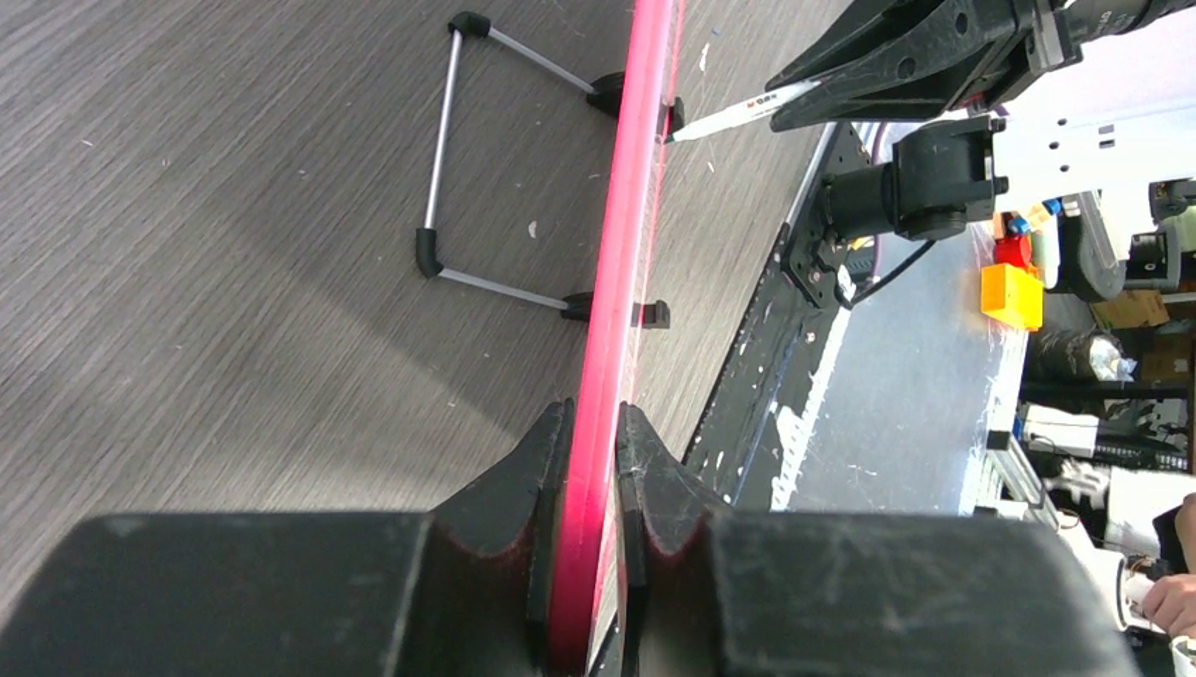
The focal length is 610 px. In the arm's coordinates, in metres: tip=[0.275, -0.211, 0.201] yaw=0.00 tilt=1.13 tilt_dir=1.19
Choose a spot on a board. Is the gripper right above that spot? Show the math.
Board: at (587, 532)
Going straight down, the gripper lands at: (352, 414)
Gap right in the image ~ -0.039 m, after correcting for the viewing angle (in raw pixels, the point is right of the landing spot)
Gap up in the image ~ -0.016 m
Image right, in the arm's axes = (cos(yaw), sin(yaw)) = (cos(0.00), sin(0.00)) = (1.000, 0.000)
Image up, in the arm's axes = (-sin(yaw), cos(yaw)) = (0.000, 1.000)
Move = gap right * image right + gap up * image up = -0.039 * (1.000, 0.000) + (-0.016) * (0.000, 1.000) = (-0.039, -0.016) m
New position = tip + move = (0.275, -0.211) + (-0.039, -0.016) = (0.236, -0.227) m
Length of the move = sqrt((-0.039)**2 + (-0.016)**2) = 0.042 m
Lined up (within 0.02 m)? 0.042 >= 0.02, so no
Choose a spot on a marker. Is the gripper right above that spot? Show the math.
Marker: at (753, 109)
Going straight down, the gripper lands at: (352, 414)
Gap right in the image ~ 0.147 m
Gap up in the image ~ 0.151 m
Image right, in the arm's axes = (cos(yaw), sin(yaw)) = (cos(0.00), sin(0.00)) = (1.000, 0.000)
Image up, in the arm's axes = (-sin(yaw), cos(yaw)) = (0.000, 1.000)
Move = gap right * image right + gap up * image up = 0.147 * (1.000, 0.000) + 0.151 * (0.000, 1.000) = (0.147, 0.151) m
New position = tip + move = (0.275, -0.211) + (0.147, 0.151) = (0.422, -0.060) m
Length of the move = sqrt(0.147**2 + 0.151**2) = 0.211 m
Lined up (within 0.02 m)? 0.211 >= 0.02, so no
